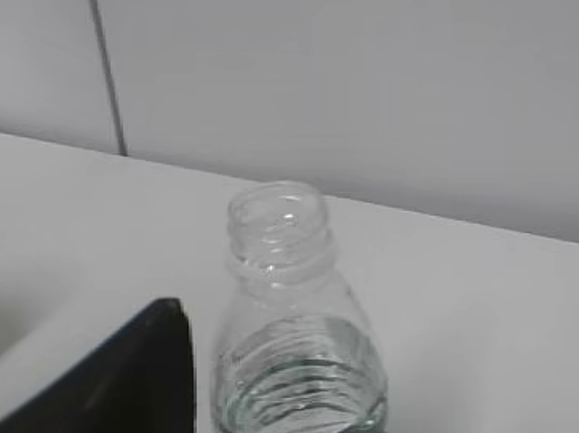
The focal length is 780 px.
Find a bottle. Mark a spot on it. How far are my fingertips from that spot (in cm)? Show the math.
Where the fingertips would meet: at (397, 336), depth: about 12.1 cm
Bottle: at (303, 409), depth: about 25.6 cm
Forward = object depth - fingertip depth = 25.6 - 12.1 = 13.5 cm
Right of the fingertips: about -3.2 cm
Down from the fingertips: about 5.2 cm
Straight-line distance = sqrt(forward^2 + right^2 + down^2) = sqrt(13.5^2 + (-3.2)^2 + 5.2^2) = 14.8 cm
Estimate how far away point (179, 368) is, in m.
0.112
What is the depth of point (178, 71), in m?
0.604
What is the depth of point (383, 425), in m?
0.271
